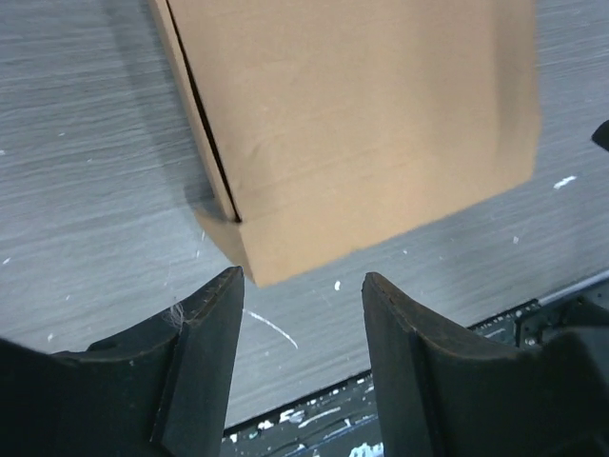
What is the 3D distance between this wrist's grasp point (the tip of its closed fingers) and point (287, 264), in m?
0.11

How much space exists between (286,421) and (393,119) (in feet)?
1.04

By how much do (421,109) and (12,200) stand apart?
0.28m

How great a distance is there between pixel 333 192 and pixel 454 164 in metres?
0.10

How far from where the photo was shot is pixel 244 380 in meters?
0.35

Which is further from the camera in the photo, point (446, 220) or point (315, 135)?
point (446, 220)

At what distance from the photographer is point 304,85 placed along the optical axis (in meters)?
0.22

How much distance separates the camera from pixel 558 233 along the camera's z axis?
0.47 meters

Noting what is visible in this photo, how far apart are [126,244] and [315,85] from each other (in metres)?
0.18

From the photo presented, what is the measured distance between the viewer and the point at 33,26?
0.721 feet

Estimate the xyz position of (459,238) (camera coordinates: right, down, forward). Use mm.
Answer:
(167, 9, 402)

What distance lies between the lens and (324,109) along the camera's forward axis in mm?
229

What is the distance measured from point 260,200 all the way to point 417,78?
0.13 metres

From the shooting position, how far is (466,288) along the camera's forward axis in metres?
0.43

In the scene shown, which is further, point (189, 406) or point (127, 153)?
point (127, 153)

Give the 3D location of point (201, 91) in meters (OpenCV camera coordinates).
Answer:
(-0.056, -0.075, 0.201)

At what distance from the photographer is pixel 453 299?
428 mm

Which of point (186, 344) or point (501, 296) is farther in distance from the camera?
point (501, 296)

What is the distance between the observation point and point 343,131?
23.7 cm

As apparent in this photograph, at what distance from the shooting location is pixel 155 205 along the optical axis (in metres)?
0.28

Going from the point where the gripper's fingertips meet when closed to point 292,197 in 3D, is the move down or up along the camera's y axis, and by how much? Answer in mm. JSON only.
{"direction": "up", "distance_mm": 38}

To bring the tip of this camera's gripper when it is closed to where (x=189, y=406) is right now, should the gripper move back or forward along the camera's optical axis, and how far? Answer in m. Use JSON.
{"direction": "back", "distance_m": 0.067}

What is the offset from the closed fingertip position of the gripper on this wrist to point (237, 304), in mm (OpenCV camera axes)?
(-23, 10, -13)

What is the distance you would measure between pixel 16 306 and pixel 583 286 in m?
0.65

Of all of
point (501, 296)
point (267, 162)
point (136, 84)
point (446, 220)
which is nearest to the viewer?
point (267, 162)

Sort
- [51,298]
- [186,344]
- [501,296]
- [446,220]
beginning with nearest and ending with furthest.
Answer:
[186,344]
[51,298]
[446,220]
[501,296]

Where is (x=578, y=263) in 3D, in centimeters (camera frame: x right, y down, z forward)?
(37.1, 4.5, 50.0)
